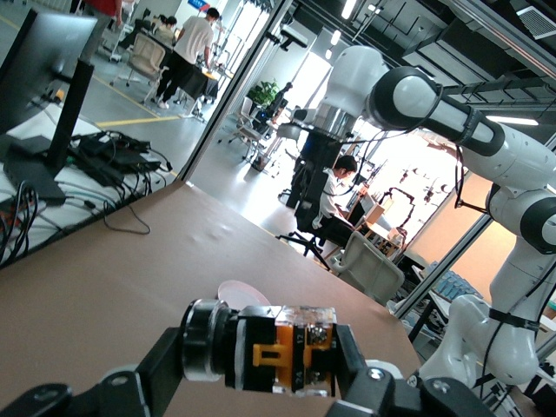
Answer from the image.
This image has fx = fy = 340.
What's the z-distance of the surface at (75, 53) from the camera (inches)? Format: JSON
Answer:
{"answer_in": 39.9}
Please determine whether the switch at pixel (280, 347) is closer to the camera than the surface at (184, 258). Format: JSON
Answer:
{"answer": true}
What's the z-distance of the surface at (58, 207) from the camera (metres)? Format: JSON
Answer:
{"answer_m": 0.896}
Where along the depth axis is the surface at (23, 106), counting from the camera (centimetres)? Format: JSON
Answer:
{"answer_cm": 84.6}
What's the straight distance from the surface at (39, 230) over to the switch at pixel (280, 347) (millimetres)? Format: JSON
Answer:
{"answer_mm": 864}
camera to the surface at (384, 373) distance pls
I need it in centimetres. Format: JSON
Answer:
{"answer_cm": 11.1}
